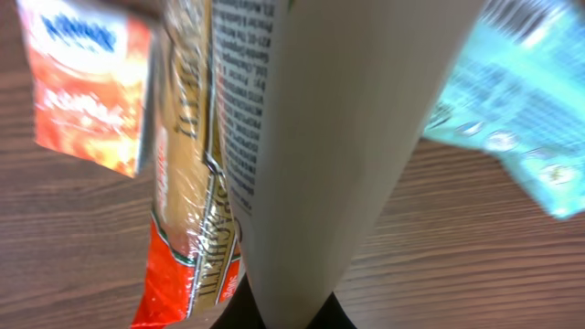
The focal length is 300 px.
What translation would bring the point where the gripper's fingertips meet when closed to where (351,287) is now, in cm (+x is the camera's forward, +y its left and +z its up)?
(13.7, -4.9, -6.3)

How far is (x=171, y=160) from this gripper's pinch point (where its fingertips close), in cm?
6.9

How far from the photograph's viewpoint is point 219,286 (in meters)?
0.154

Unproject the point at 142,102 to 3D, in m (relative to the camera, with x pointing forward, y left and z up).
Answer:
(0.127, 0.064, 0.026)

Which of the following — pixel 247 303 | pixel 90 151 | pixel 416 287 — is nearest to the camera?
pixel 247 303

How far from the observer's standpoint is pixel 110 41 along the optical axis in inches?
4.51

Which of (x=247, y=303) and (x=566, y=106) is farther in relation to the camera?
(x=566, y=106)

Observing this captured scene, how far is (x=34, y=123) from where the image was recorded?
0.544ft

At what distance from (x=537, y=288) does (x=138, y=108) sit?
0.300 meters

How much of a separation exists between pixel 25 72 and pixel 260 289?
17.1 centimetres

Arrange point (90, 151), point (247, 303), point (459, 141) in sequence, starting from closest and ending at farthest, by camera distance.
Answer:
point (247, 303) → point (90, 151) → point (459, 141)

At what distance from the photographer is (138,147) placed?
139mm

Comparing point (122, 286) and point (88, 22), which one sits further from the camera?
point (122, 286)

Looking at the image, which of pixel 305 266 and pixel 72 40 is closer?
pixel 305 266

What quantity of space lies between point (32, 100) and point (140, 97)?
0.083m

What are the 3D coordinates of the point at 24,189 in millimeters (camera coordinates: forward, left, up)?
(190, 172, -17)

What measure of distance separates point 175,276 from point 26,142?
121mm

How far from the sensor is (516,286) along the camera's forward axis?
0.740 feet

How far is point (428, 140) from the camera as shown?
0.545 feet

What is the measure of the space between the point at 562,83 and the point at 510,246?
0.118m

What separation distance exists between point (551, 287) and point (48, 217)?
0.371m

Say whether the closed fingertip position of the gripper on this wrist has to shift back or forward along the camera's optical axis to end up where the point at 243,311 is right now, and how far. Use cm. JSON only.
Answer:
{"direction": "back", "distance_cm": 3.5}

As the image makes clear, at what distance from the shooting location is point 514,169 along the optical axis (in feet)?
0.569

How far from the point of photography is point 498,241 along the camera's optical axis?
20.3 cm

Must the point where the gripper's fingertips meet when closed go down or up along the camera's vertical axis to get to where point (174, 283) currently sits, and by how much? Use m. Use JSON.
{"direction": "down", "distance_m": 0.027}

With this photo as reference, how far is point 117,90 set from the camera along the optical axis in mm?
124

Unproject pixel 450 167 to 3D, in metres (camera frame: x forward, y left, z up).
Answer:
(0.175, -0.095, -0.003)
